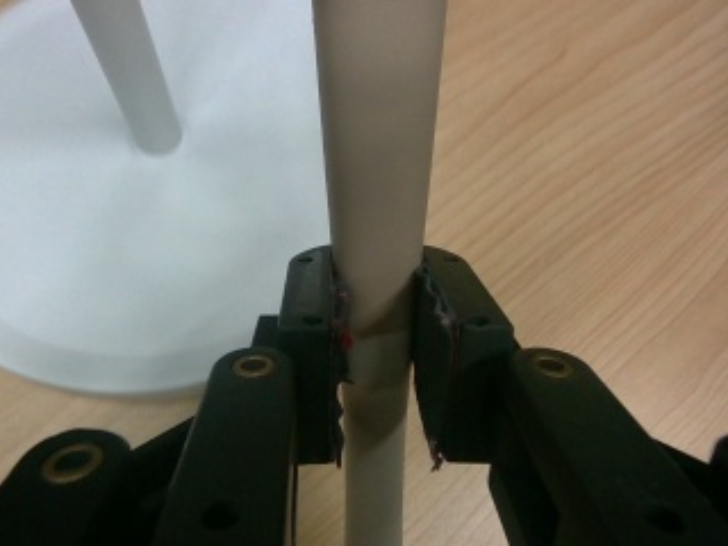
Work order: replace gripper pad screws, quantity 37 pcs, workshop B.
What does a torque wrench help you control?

It helps you control how tightly a bolt or nut is turned.

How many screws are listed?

37 pcs

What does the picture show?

A black gripper closes on a pale upright rod above a wood-grain surface, with a round white object and another pale rod at the left.

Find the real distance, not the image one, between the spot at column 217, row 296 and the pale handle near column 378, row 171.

11.8 cm

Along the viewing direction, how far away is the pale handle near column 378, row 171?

7.7 cm

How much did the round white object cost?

The photo doesn't show its price, so I can't tell.

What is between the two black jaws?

A pale, smooth rod is between the two black jaws.

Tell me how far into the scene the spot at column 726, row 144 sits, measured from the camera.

23.7 cm

